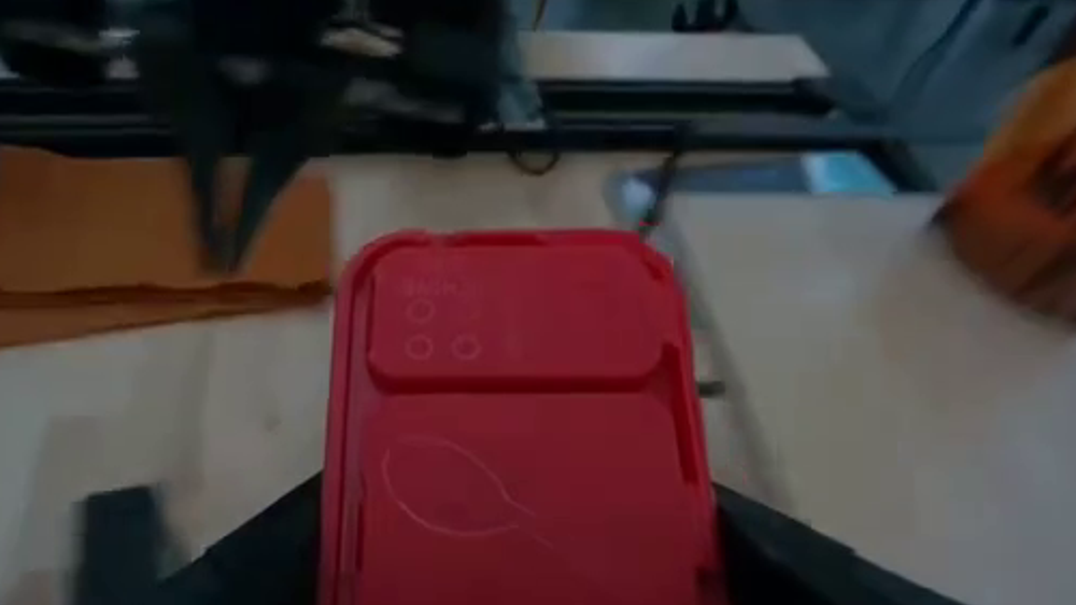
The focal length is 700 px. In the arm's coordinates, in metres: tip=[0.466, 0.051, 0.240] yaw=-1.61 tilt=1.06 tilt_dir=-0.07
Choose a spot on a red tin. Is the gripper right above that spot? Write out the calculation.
Red tin: at (519, 476)
Going straight down, the gripper lands at: (505, 495)
Gap right in the image ~ -0.003 m
Gap up in the image ~ -0.012 m (as if seen from straight overhead; perspective puts the point's pixel above the landing spot)
Image right, in the arm's axes = (cos(yaw), sin(yaw)) = (cos(-1.61), sin(-1.61)) = (-0.039, -0.999)
Image up, in the arm's axes = (-sin(yaw), cos(yaw)) = (0.999, -0.039)
Move = gap right * image right + gap up * image up = -0.003 * (-0.039, -0.999) + (-0.012) * (0.999, -0.039) = (-0.012, 0.003) m
Goal = tip + move = (0.466, 0.051) + (-0.012, 0.003) = (0.454, 0.054) m
Distance to move = sqrt((-0.012)**2 + 0.003**2) = 0.012 m
Lined up (within 0.02 m)? 0.012 < 0.02, so yes
